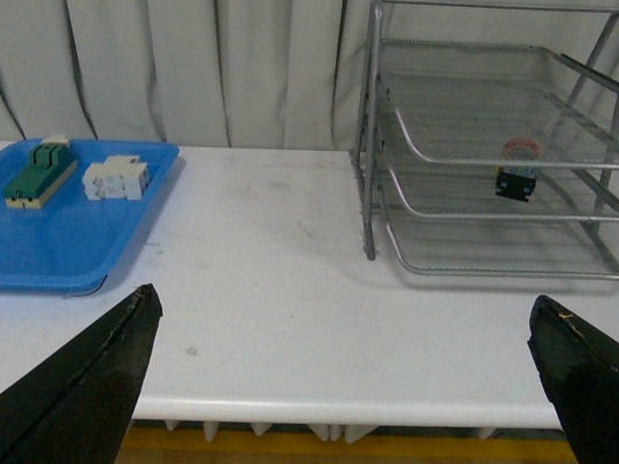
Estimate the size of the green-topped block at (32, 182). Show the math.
Real size ≈ 12.1 cm
Edges: (10, 208), (68, 144)
Apparent size = √((68 - 10)² + (208 - 144)²) = 86 px
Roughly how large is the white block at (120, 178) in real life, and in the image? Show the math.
Real size ≈ 8.6 cm
Edges: (82, 178), (148, 178)
Apparent size = 148 - 82 = 66 px
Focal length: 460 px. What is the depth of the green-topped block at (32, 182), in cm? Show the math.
Depth = focal length × real size / apparent size = 460 × 12.1 / 86 = 64.7 cm
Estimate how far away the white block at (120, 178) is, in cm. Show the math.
Depth = focal length × real size / apparent size = 460 × 8.6 / 66 = 59.9 cm
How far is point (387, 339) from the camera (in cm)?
43.0
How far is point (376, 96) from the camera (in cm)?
51.5
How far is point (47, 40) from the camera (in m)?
0.669
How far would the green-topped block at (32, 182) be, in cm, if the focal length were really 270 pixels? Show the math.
Depth = focal length × real size / apparent size = 270 × 12.1 / 86 = 38.0 cm
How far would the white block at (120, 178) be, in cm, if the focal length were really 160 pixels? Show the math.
Depth = focal length × real size / apparent size = 160 × 8.6 / 66 = 20.8 cm
